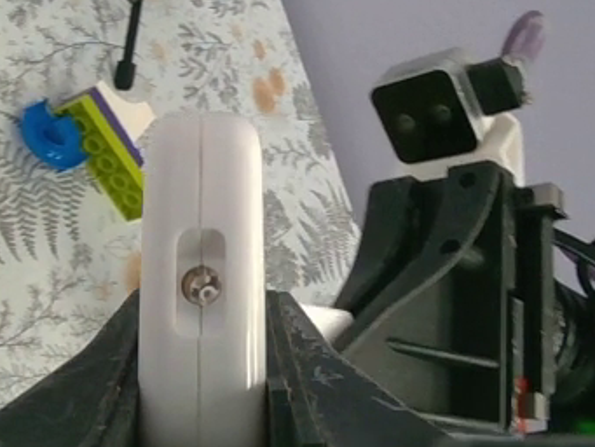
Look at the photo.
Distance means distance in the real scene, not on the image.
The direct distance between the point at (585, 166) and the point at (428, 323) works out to 57.5 centimetres.
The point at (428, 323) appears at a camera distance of 26.6 centimetres.
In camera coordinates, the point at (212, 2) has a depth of 70.8 centimetres.
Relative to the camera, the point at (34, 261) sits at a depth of 45.5 centimetres.
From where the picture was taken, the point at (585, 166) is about 77.9 centimetres away.
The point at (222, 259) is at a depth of 10.0 centimetres.
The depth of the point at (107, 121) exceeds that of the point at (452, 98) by 18.0 centimetres.
